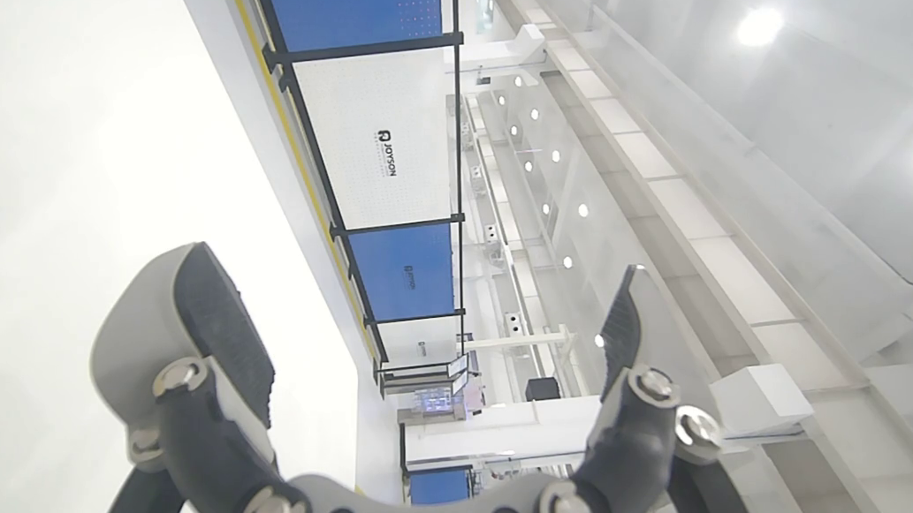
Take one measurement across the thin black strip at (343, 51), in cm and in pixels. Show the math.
Physical size: about 98.9 cm
Edges: (274, 59), (463, 38)
Size in pixels = sqrt((463 - 274)^2 + (59 - 38)^2) = 190 px
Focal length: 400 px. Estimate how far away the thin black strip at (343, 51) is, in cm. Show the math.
Distance from the camera = focal length * physical size / size in pixels = 400 * 98.9 / 190 = 208.2 cm
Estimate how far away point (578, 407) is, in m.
4.250
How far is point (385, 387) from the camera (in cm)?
415.5
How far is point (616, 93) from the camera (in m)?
4.649
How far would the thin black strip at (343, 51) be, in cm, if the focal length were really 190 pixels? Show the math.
Distance from the camera = focal length * physical size / size in pixels = 190 * 98.9 / 190 = 98.9 cm
